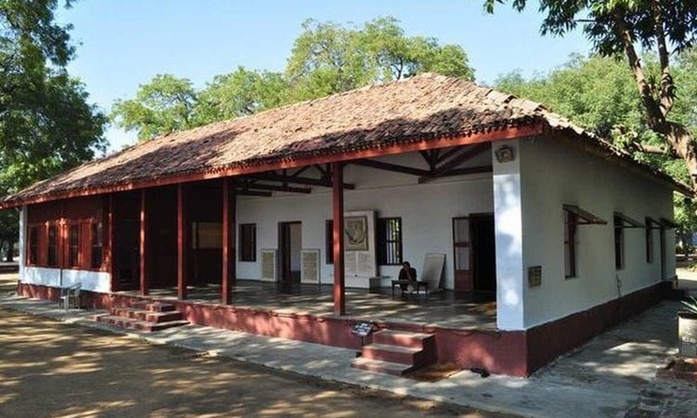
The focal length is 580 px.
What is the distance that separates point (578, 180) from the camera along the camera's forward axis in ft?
30.8

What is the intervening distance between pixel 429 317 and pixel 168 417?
4.22 m

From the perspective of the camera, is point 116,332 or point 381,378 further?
point 116,332

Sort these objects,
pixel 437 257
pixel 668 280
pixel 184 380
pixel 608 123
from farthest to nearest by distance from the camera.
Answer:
pixel 608 123 → pixel 668 280 → pixel 437 257 → pixel 184 380

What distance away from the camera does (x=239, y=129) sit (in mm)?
14131

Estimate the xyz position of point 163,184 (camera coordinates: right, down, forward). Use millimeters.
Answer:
(-3647, -491, 11372)

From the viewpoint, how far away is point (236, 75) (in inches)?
1490

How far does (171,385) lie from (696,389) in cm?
607

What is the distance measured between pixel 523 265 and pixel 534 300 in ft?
1.89

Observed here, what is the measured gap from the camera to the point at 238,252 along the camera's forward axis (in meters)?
17.0

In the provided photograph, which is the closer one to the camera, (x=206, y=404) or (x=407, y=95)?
(x=206, y=404)

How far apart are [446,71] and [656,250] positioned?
70.7ft

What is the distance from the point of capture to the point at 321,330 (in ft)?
30.0

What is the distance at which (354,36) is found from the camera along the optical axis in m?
35.4

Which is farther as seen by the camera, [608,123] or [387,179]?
[608,123]

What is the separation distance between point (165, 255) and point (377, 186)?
20.0ft

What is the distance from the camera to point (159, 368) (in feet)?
26.2

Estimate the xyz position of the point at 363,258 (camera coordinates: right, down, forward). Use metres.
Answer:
(0.35, 1.16, 13.62)

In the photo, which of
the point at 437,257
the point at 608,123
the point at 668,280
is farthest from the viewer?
the point at 608,123

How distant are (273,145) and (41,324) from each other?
21.1 feet

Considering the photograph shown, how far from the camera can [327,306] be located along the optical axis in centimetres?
1038

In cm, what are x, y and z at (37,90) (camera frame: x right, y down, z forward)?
(-1082, -414, 2007)

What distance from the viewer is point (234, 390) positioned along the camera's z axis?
680 centimetres
